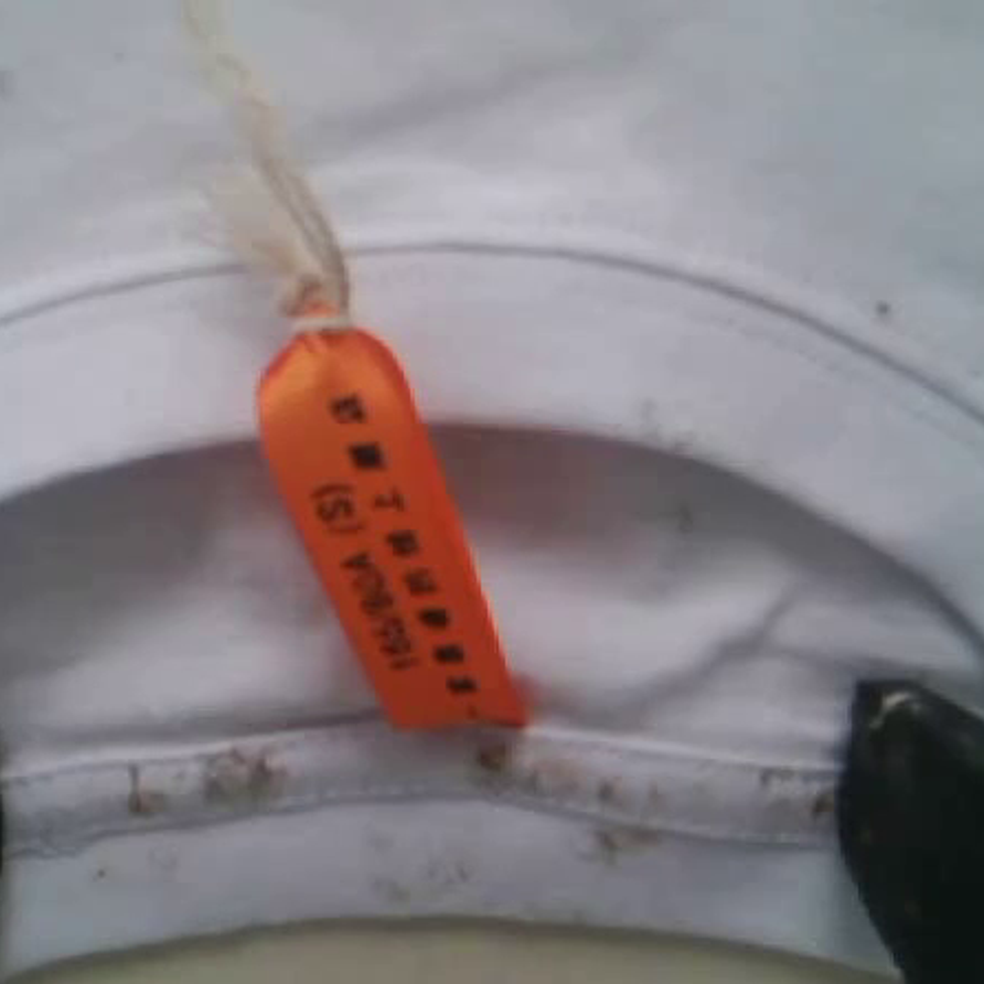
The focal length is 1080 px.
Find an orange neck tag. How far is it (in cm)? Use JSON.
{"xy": [384, 532], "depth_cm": 10.2}
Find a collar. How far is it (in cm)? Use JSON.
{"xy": [433, 819], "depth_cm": 12.7}
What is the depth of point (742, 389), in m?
0.114
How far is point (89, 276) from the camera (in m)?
0.112
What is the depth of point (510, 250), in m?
0.111
